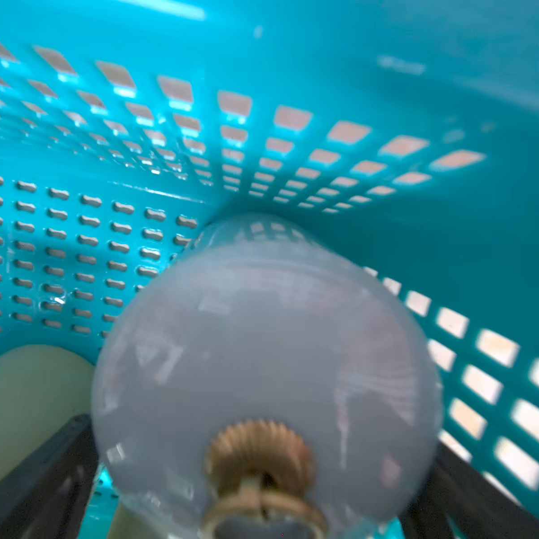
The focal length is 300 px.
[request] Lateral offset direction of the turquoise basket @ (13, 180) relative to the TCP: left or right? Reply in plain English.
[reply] Horizontally, the turquoise basket is offset from the gripper to the left.
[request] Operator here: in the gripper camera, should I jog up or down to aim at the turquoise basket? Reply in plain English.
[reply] To face the turquoise basket head-on, the arm should shift in its camera frame up.
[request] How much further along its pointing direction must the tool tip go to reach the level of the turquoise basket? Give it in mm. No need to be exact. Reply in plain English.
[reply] Only counting the approach direction, the turquoise basket is forward of the fingertip plane by 80 millimetres.
